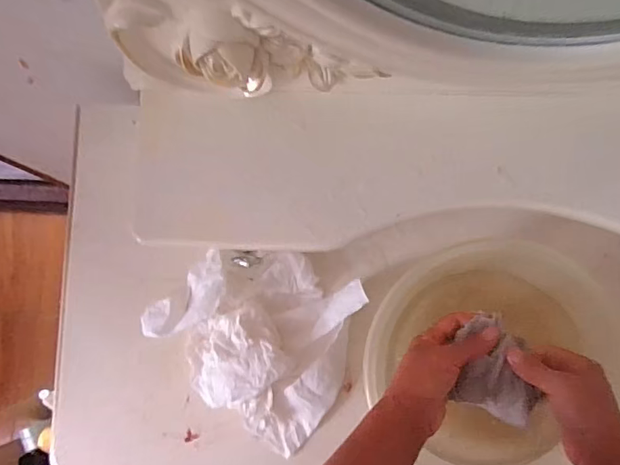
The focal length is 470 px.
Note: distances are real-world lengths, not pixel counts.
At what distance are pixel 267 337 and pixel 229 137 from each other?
0.697ft

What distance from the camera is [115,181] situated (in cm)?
59.5

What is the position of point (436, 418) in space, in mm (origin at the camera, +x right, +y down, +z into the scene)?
(101, 149, 347)

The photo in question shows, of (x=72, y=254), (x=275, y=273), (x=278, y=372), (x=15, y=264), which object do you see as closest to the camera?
(x=278, y=372)

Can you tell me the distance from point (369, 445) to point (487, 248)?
0.808 feet

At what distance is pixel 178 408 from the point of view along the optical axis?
1.755ft

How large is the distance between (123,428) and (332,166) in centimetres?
37.8

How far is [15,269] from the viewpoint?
1.470 m

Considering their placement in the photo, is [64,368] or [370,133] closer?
[370,133]

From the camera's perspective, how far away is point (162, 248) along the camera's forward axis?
55.2 cm

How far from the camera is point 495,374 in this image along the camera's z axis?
37.6 cm

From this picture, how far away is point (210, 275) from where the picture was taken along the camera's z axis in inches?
20.68

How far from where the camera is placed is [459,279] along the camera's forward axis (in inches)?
18.84

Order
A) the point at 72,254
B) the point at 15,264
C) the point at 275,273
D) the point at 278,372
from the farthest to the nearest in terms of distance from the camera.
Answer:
the point at 15,264
the point at 72,254
the point at 275,273
the point at 278,372

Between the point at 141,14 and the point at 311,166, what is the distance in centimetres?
21.2

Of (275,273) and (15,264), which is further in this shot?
(15,264)

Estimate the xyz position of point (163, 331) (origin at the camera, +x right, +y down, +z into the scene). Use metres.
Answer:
(-0.154, 0.110, 0.525)

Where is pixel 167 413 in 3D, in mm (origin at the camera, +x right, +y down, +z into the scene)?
(-157, 208, 538)

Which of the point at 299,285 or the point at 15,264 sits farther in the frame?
the point at 15,264

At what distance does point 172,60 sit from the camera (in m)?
0.431

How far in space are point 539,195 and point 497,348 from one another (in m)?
0.241

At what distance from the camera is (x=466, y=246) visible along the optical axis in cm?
45.7

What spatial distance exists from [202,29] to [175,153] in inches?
6.76
